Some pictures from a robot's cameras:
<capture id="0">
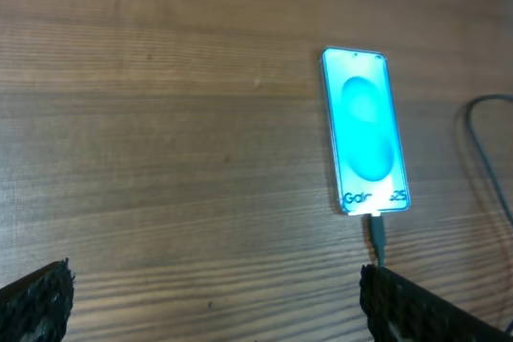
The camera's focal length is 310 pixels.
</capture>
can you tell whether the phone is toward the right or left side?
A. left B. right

B

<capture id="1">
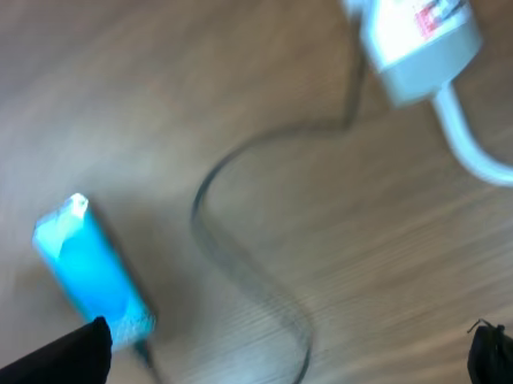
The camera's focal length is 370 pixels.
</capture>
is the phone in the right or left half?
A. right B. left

B

